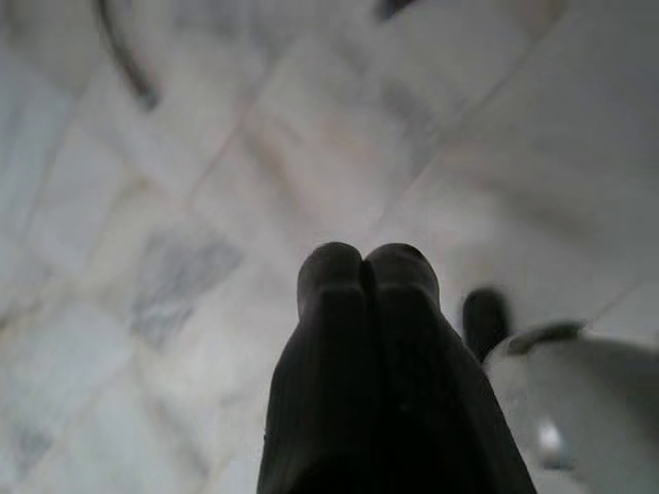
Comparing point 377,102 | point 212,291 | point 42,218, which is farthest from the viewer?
point 42,218

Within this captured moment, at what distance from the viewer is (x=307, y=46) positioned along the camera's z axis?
627 millimetres

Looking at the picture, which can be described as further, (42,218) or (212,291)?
(42,218)

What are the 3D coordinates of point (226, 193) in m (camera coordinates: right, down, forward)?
(-0.167, -0.082, 0.662)

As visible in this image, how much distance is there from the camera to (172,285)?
0.69 m

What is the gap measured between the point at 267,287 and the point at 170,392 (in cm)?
25.3

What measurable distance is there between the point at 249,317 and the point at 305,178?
233 mm

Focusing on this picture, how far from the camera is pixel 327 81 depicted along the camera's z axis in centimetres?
62.3

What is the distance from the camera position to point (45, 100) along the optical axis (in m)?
0.81

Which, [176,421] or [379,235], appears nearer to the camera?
[379,235]

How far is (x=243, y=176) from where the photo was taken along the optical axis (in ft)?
2.15

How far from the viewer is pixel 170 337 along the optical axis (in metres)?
0.70

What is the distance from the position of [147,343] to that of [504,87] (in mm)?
678

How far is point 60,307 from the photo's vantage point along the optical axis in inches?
30.13

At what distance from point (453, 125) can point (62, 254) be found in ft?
2.31

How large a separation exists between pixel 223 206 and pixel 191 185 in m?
0.07

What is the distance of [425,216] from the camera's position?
606 mm

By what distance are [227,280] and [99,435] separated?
1.271 ft

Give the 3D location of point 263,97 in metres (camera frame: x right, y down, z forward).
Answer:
(-0.106, -0.227, 0.644)

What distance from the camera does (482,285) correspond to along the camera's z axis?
59.7 centimetres

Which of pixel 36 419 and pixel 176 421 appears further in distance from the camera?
pixel 36 419

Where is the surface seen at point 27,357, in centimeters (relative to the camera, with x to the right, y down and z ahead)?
(-57.2, 20.9, 79.0)

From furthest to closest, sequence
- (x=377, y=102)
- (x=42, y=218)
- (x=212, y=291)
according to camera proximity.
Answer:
(x=42, y=218) → (x=212, y=291) → (x=377, y=102)
